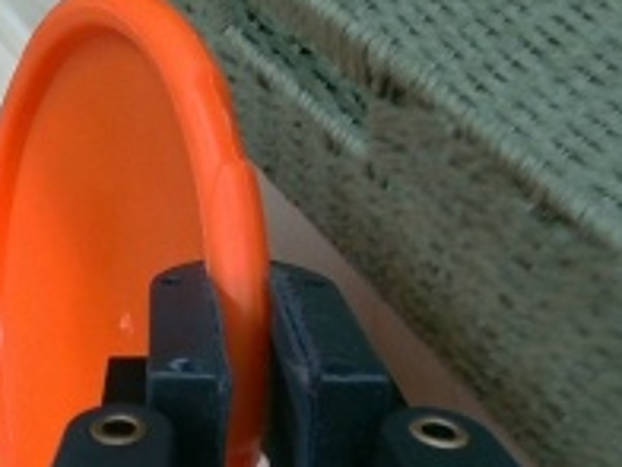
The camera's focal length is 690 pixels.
whats closer to the camera pixel <544, 119> or the plate at <109, 252>
A. the plate at <109, 252>
B. pixel <544, 119>
Answer: A.
Estimate the distance from the camera to pixel <468, 290>.
A. 224 mm
B. 370 mm
Answer: A.
Tell me the distance from the viewpoint to the basket at <572, 138>.
A. 214 mm
B. 144 mm
C. 319 mm
Answer: C.
From the camera, how far is pixel <547, 376>?
A. 213 mm
B. 116 mm
C. 63 mm
D. 34 mm
Answer: A.
Please compute the straight-line distance between the basket at <572, 138> and pixel <426, 208>.
A. 90 mm
B. 130 mm
Answer: B.
